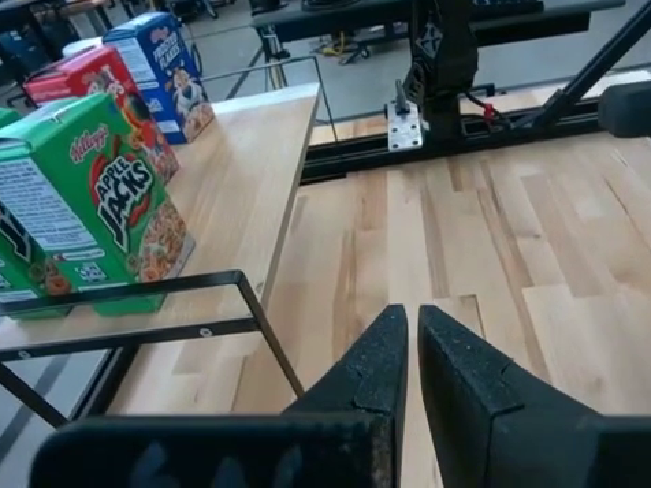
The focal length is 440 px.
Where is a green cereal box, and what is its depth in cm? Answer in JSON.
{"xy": [59, 164], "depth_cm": 22.4}
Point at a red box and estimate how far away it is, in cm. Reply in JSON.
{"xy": [86, 73], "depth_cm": 34.4}
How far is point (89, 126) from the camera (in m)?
0.246
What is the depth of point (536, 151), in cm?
61.8
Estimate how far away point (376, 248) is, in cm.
52.2
